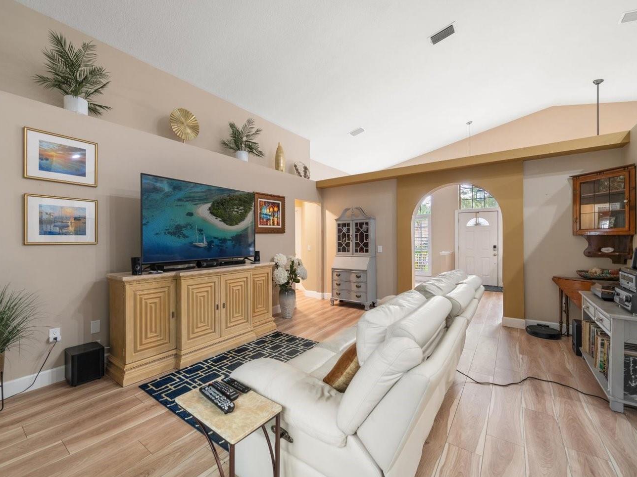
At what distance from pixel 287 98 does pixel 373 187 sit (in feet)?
7.45

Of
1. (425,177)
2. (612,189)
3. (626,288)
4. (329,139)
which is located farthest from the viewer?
(329,139)

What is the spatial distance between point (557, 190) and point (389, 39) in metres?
3.04

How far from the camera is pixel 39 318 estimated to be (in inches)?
86.0

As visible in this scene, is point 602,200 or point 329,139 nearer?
point 602,200

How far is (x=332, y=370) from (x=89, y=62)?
380 centimetres

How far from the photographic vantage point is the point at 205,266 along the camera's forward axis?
3.17 metres

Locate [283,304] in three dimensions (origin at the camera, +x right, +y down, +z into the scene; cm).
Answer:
(-60, 106, 448)

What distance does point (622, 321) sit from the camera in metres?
2.24

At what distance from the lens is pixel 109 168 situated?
2.65 m

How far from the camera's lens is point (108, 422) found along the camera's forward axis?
180cm

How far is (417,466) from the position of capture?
1.49 metres

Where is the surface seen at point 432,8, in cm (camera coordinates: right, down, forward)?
(112, -234, 301)

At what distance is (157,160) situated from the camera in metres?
3.08

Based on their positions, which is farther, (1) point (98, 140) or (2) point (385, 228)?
(2) point (385, 228)

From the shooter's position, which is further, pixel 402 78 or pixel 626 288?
pixel 402 78

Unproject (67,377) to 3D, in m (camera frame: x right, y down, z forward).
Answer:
(-2.21, 1.22, 2.25)

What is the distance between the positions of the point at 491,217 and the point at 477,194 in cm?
68

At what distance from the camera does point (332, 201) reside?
5.95 meters

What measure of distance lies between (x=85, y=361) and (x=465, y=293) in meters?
3.17

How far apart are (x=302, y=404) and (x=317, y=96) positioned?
4308 mm

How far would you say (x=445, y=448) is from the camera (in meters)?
1.78

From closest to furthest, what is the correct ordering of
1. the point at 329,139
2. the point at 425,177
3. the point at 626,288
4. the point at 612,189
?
the point at 626,288 < the point at 612,189 < the point at 425,177 < the point at 329,139
